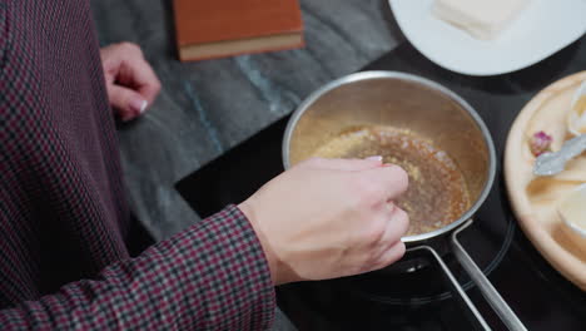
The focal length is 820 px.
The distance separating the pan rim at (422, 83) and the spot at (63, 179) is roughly 12.2 inches.
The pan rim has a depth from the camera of 26.2 inches.
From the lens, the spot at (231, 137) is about 28.1 inches away.
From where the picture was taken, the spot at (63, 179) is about 19.1 inches away.
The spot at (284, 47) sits 30.5 inches from the camera.
